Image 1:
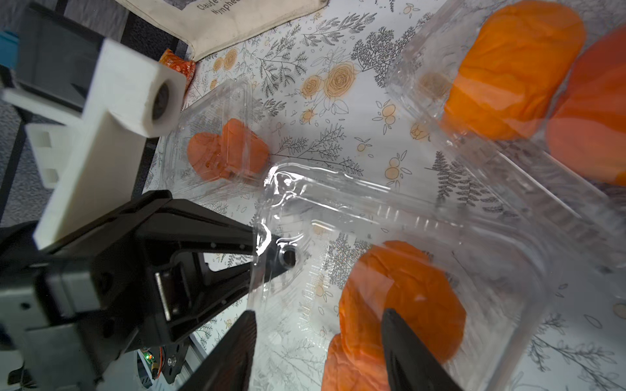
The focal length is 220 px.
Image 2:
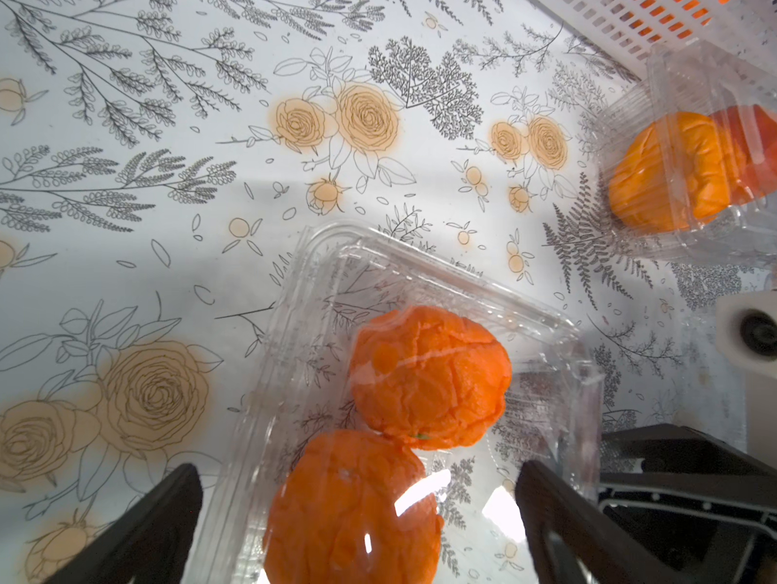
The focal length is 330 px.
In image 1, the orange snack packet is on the right.
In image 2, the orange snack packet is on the right.
